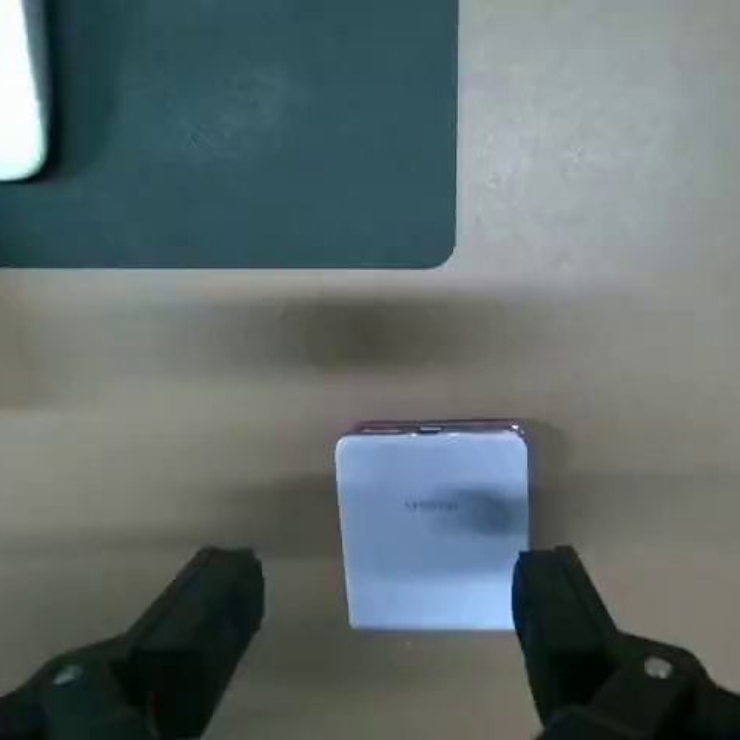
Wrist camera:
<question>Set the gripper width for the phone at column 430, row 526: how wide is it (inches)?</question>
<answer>About 2.9 in.</answer>
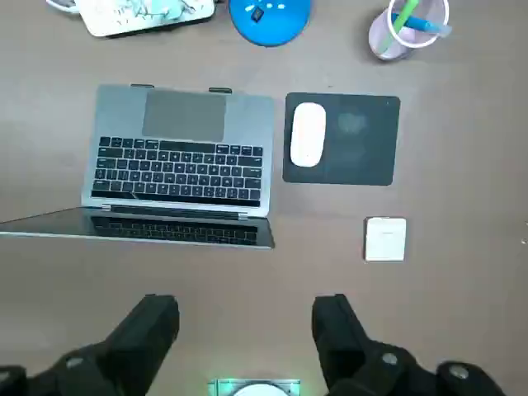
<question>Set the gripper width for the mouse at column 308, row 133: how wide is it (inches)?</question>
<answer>About 2.3 in.</answer>
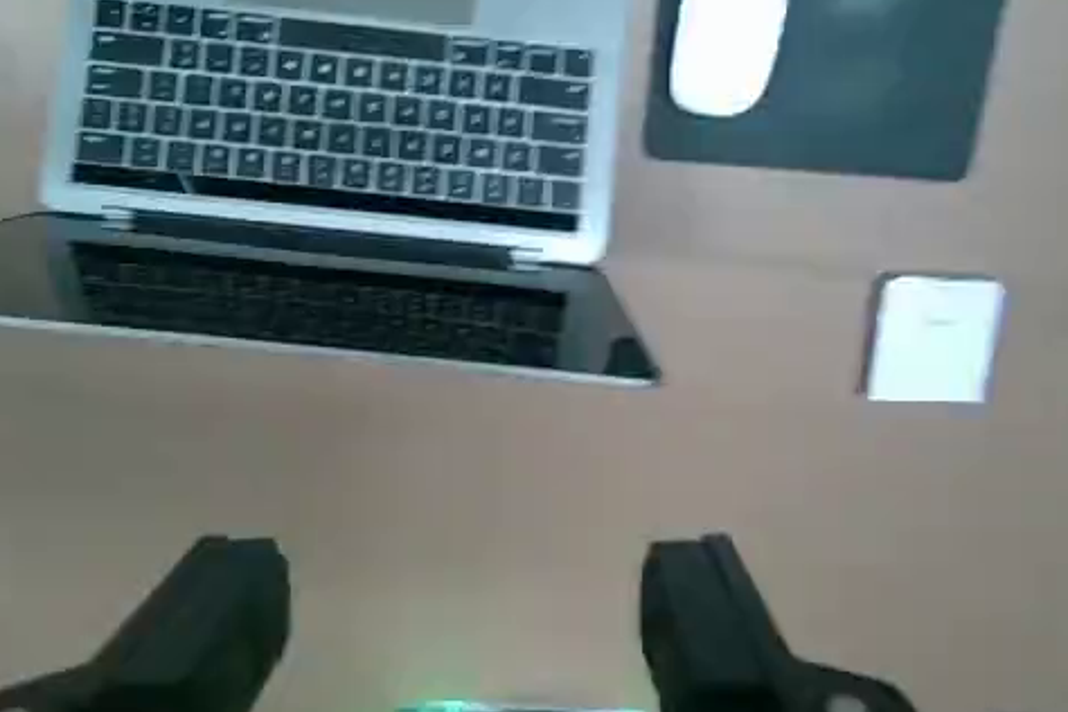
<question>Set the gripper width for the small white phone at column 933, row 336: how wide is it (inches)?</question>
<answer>About 3.3 in.</answer>
